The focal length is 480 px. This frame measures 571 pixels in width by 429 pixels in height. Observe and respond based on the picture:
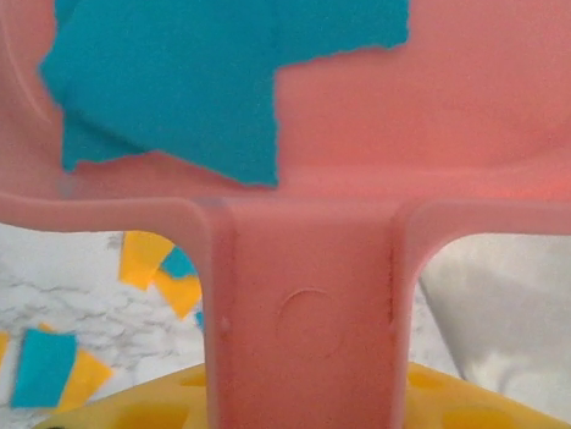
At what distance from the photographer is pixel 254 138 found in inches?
3.50

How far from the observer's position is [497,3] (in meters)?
0.09

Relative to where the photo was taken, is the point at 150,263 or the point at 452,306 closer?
the point at 150,263

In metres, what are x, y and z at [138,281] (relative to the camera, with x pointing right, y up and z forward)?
(-0.135, -0.062, 0.442)

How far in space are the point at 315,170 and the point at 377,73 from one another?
0.02 metres

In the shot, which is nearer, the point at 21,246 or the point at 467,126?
the point at 467,126

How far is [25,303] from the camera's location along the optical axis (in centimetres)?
36.5

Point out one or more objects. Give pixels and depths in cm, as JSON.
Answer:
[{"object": "pink dustpan", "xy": [504, 89], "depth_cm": 8.7}]

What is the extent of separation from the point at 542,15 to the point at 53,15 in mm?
90

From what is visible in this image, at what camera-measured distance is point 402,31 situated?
3.49 inches

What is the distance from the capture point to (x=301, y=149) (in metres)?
0.09

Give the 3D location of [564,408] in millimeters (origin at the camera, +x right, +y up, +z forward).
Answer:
(450, -313, 733)

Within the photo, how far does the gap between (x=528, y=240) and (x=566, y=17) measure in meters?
0.75

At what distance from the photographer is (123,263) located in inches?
17.34

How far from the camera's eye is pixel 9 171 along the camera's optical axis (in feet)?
0.23

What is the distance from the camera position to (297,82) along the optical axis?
91 millimetres

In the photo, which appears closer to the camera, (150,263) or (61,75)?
(61,75)

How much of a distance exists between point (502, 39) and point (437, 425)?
0.07 metres
